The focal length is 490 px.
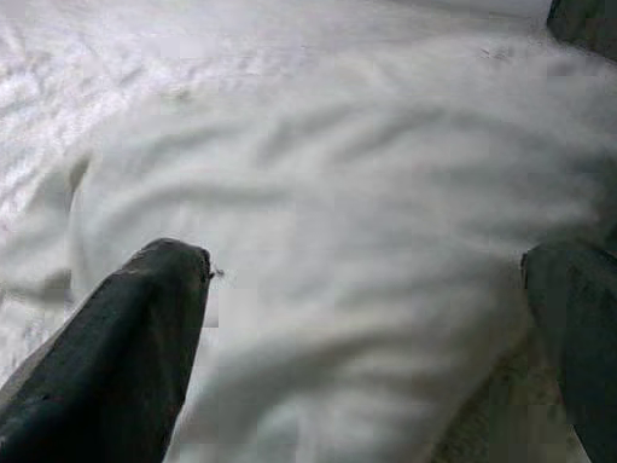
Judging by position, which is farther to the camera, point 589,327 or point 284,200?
point 284,200

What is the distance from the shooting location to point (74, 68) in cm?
74.7

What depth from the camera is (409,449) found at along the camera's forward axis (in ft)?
0.653

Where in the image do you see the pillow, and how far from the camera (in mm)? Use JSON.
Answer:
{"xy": [348, 218], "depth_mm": 242}

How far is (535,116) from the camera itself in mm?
332

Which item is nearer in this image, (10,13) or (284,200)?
(284,200)

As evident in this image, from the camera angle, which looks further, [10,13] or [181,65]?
[10,13]

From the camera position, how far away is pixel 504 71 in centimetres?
38.3

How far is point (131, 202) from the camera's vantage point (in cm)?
30.4

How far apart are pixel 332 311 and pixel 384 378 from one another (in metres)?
0.035

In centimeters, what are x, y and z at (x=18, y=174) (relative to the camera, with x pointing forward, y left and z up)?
(51.2, 29.2, 5.8)

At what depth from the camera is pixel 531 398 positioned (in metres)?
0.320

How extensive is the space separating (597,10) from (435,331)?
866 mm

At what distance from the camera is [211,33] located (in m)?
0.925

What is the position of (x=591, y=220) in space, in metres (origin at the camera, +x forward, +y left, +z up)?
(0.324, -0.192, 0.007)

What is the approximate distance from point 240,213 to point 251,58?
0.648m

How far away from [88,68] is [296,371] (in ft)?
2.306

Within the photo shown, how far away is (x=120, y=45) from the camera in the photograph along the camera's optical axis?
2.763ft
